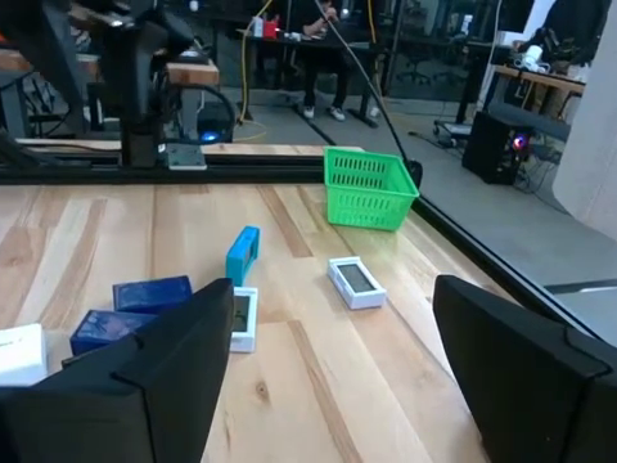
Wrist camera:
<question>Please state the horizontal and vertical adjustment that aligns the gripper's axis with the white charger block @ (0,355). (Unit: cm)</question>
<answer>left: 19.9; down: 10.8</answer>
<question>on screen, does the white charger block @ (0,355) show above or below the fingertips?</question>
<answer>below</answer>
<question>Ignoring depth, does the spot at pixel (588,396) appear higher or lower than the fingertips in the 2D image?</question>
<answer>lower</answer>
